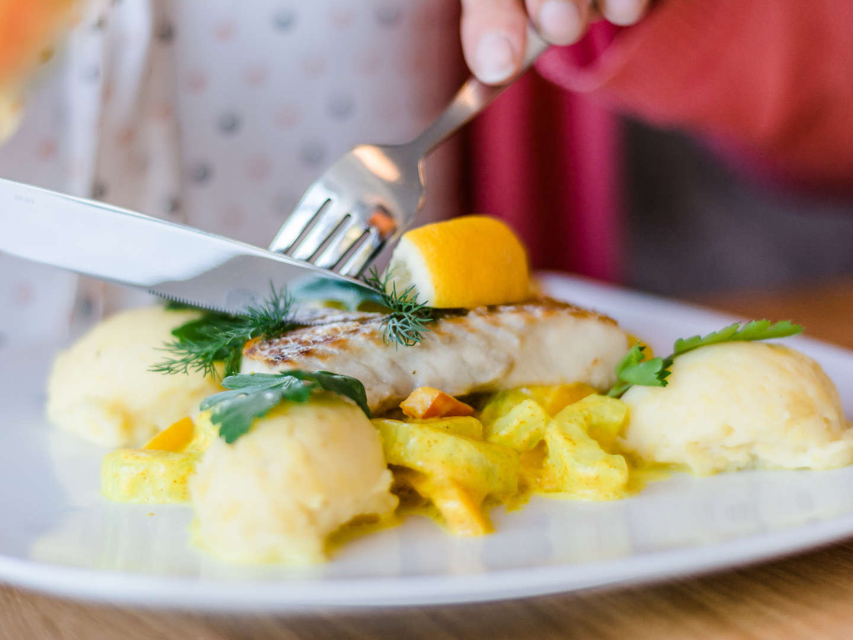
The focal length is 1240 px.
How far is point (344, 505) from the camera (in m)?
0.303
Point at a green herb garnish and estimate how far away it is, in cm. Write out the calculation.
Pixel: (682, 345)
Opposite edges: (608, 392), (798, 325)
Size in the image = √((798 - 608)² + (392 - 325)²) = 201 px
Physical size ≈ 5.9 cm
Distance from the camera = focal length × physical size / size in the image = 1240 × 5.9 / 201 = 36.4 cm
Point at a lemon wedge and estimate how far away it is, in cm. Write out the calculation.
Pixel: (461, 264)
Opposite edges: (391, 262), (526, 265)
Size in the image = √((526 - 391)² + (265 - 262)²) = 135 px
Physical size ≈ 4.0 cm
Distance from the camera = focal length × physical size / size in the image = 1240 × 4.0 / 135 = 36.7 cm
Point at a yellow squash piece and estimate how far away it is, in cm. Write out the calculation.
Pixel: (451, 467)
Opposite edges: (373, 421), (506, 501)
Size in the image = √((506 - 373)² + (501 - 421)²) = 155 px
Physical size ≈ 4.1 cm
Distance from the camera = focal length × physical size / size in the image = 1240 × 4.1 / 155 = 32.8 cm
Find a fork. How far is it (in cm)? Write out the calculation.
Pixel: (377, 188)
Opposite edges: (295, 258), (541, 40)
Size in the image = √((541 - 295)² + (258 - 40)²) = 329 px
Physical size ≈ 10.4 cm
Distance from the camera = focal length × physical size / size in the image = 1240 × 10.4 / 329 = 39.2 cm
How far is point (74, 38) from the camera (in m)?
0.527
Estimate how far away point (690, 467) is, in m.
0.339
